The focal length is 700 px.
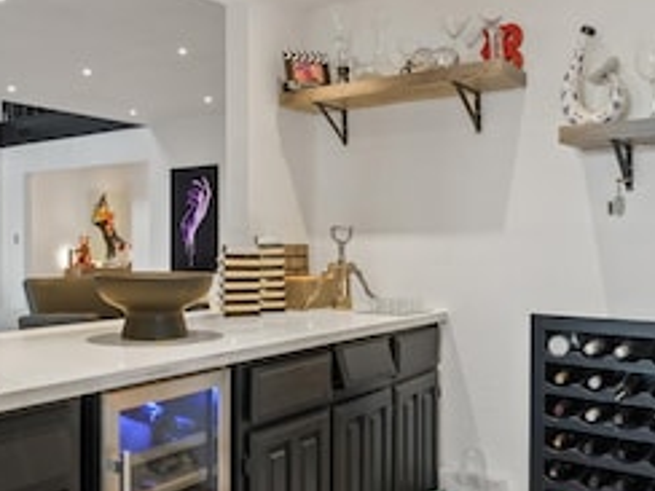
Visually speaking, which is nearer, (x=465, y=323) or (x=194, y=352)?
(x=194, y=352)

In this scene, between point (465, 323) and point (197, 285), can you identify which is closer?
point (197, 285)

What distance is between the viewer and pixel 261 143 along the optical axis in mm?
3092

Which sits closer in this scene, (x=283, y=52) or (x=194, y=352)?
(x=194, y=352)

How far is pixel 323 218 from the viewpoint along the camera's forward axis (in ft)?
10.8

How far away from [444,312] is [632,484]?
93 cm

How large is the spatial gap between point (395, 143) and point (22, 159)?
25.0 ft

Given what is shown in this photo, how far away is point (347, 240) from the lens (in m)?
3.17

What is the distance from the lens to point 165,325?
2.15 metres

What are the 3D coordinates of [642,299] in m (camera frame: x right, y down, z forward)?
(1.13, 0.19, 2.50)

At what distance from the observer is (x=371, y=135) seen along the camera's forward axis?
3165mm

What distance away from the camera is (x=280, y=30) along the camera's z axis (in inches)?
127

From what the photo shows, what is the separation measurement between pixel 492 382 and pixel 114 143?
6708mm

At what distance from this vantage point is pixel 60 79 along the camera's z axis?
5501mm

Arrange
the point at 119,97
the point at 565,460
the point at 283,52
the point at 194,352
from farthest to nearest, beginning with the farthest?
the point at 119,97
the point at 283,52
the point at 565,460
the point at 194,352

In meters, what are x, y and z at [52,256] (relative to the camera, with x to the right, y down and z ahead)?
(-3.73, 0.16, 9.55)

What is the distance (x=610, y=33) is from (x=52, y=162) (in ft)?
26.1

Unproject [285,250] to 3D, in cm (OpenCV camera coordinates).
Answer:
(-18, 3, 311)

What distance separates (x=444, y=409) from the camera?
2920 millimetres

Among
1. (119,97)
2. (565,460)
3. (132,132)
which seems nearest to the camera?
(565,460)

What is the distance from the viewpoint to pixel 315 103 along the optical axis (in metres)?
3.05

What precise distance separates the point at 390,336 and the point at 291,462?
0.68 metres

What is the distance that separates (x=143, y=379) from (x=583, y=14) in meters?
2.07
